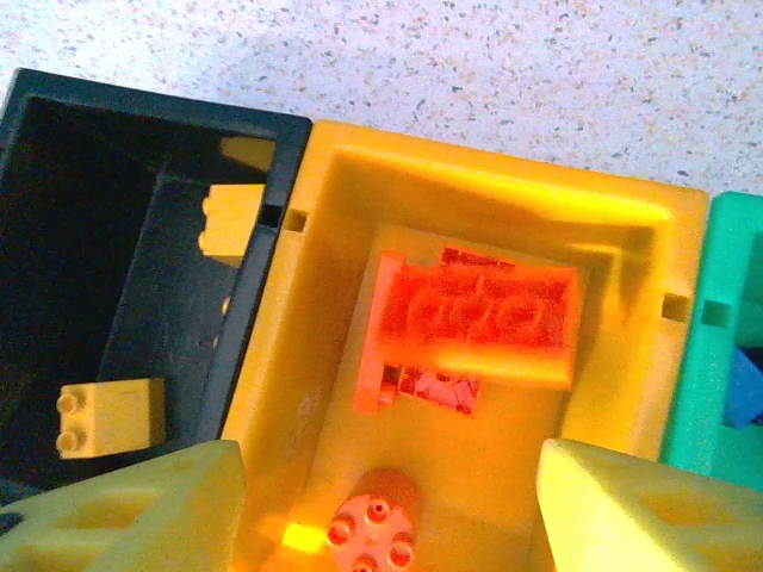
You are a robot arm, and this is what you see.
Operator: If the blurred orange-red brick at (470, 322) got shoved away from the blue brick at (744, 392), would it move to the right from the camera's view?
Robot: no
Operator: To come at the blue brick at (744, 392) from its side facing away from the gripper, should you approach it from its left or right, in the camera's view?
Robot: right
